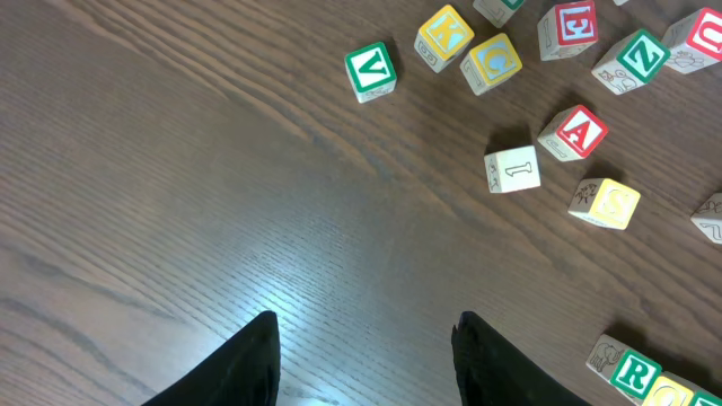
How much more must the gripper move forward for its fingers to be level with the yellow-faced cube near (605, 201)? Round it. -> 7 inches.
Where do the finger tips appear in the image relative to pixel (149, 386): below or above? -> Above.
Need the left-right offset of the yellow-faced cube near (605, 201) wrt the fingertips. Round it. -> 7 inches right.
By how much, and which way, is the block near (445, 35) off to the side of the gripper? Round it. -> 2 inches right.
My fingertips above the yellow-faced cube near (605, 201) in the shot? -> No.
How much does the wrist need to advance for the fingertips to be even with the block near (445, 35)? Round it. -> 9 inches.
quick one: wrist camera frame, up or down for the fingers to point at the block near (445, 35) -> Up.
